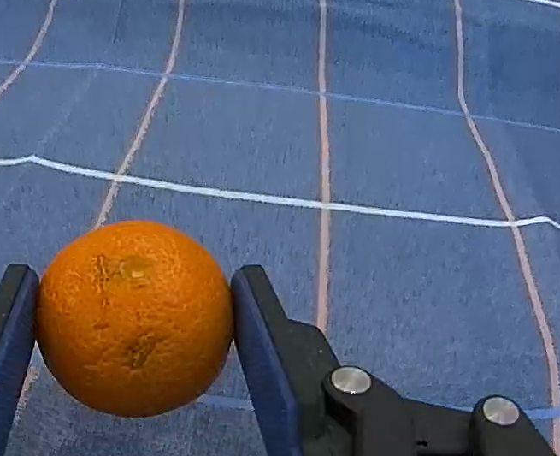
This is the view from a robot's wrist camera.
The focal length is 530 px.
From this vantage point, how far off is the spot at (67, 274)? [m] 0.105 meters
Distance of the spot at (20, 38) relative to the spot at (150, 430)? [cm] 26.4 centimeters
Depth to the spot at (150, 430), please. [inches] 5.8 inches
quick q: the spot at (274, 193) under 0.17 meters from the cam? no
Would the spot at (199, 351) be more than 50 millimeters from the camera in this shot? yes
